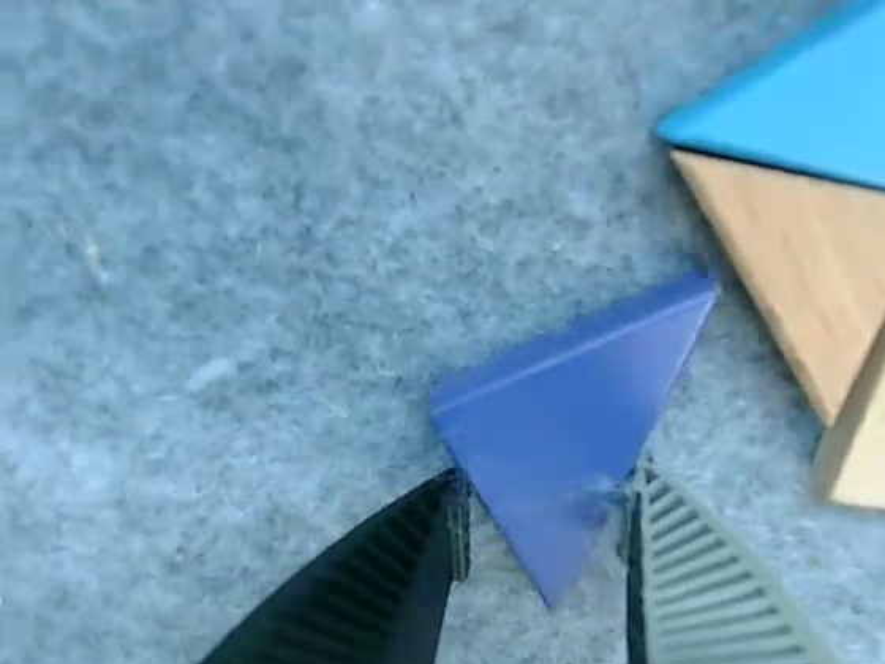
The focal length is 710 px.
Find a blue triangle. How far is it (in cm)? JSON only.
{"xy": [546, 426], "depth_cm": 10.6}
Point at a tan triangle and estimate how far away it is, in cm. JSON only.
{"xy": [819, 249], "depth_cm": 9.2}
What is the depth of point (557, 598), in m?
0.124
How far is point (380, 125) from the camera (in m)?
0.095
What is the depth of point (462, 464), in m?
0.109
